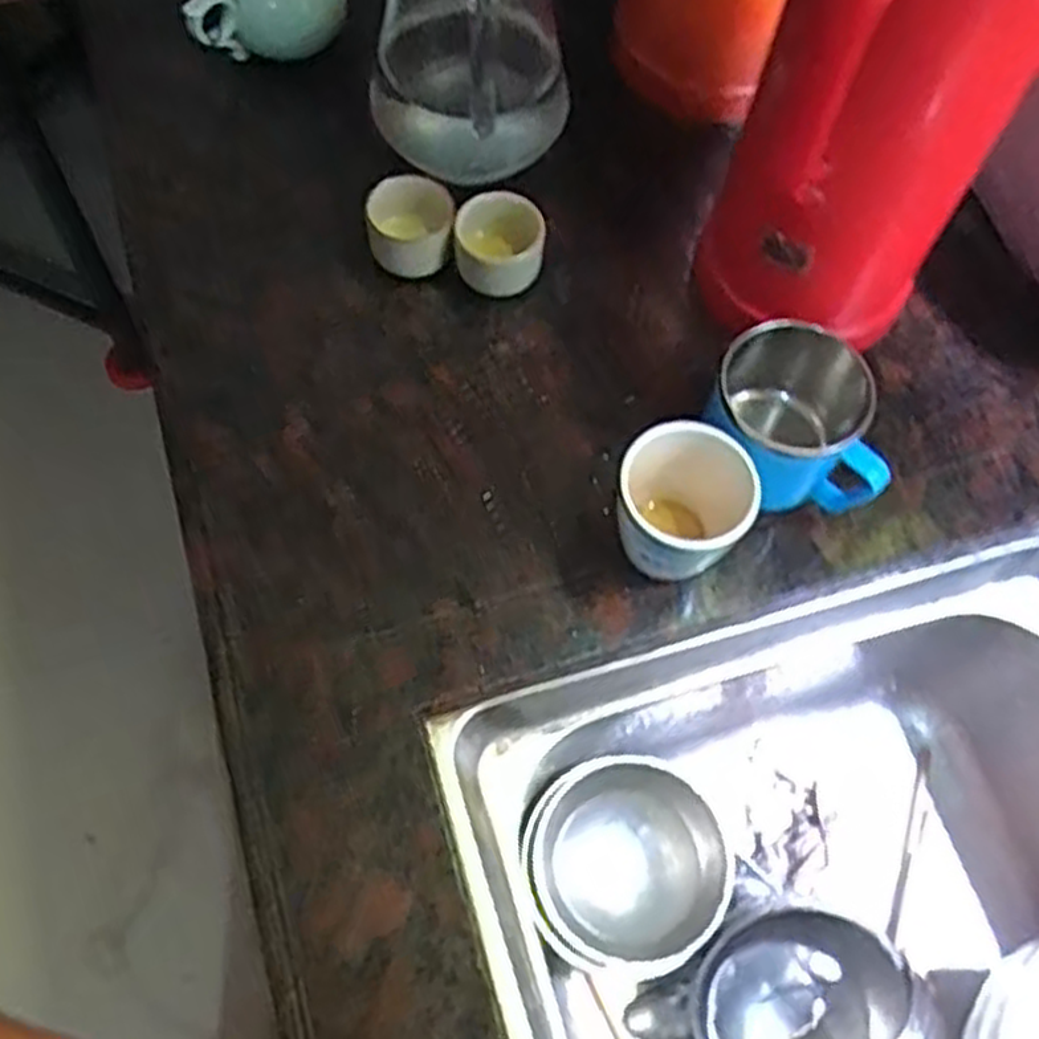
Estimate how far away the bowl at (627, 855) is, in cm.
63.0
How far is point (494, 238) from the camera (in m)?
0.611
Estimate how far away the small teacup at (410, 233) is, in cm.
63.4
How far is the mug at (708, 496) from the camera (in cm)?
53.5
